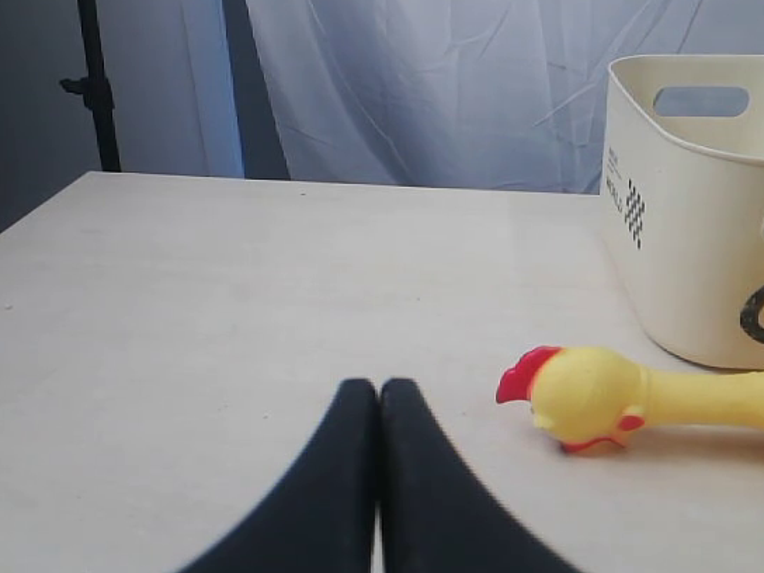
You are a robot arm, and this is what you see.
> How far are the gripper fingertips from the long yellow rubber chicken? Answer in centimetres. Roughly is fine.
26 cm
